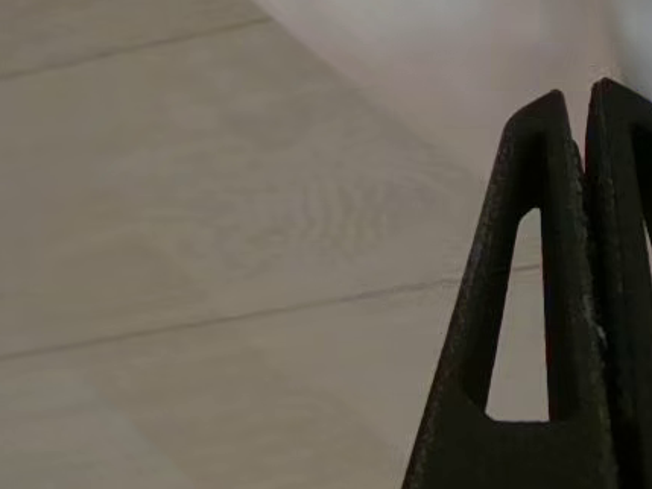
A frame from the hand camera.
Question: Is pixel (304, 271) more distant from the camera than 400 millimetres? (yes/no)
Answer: yes

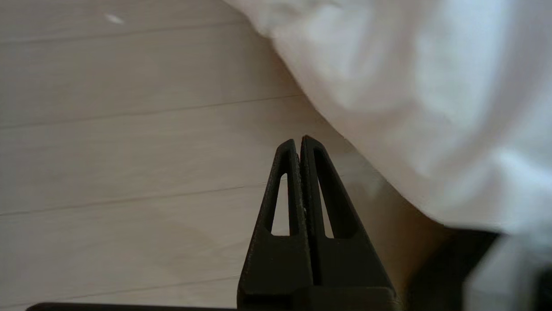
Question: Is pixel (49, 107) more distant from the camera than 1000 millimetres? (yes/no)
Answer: no

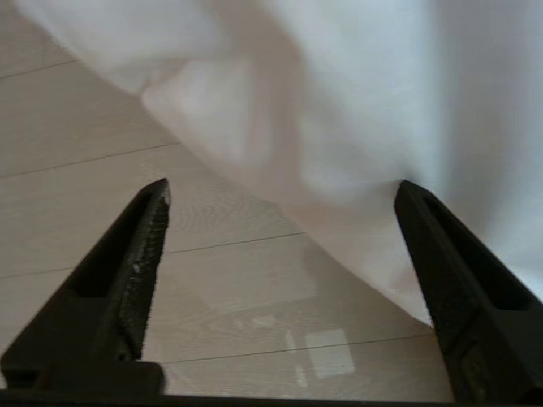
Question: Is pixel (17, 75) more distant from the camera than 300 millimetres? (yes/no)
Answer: yes

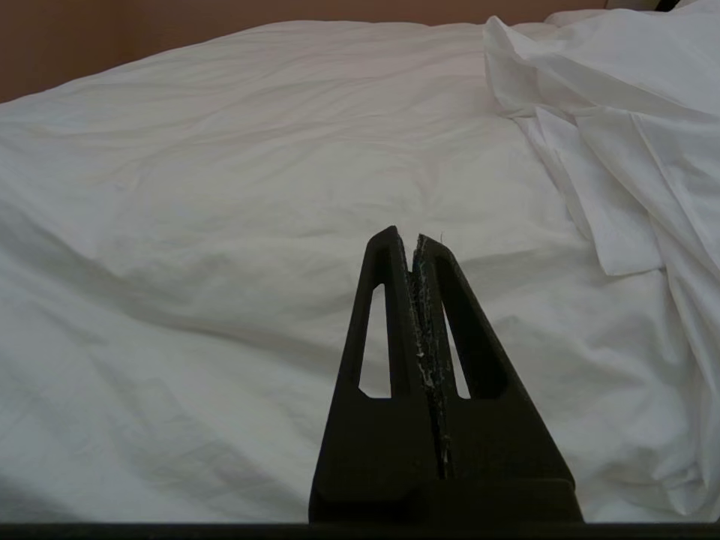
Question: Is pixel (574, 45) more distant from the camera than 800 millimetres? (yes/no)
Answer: no

